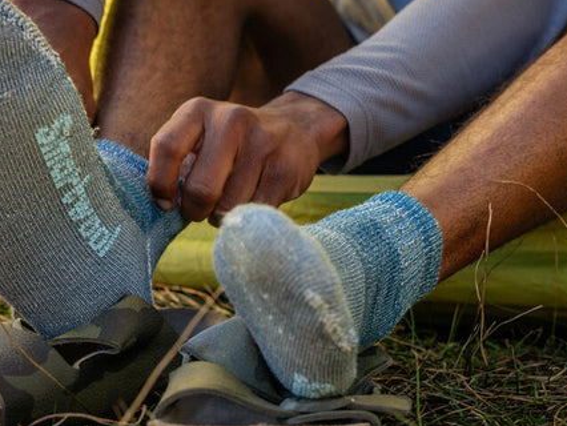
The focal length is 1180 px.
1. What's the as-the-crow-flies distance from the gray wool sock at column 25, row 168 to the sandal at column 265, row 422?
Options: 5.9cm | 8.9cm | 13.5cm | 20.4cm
20.4cm
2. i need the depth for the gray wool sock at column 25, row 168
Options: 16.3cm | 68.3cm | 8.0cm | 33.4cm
68.3cm
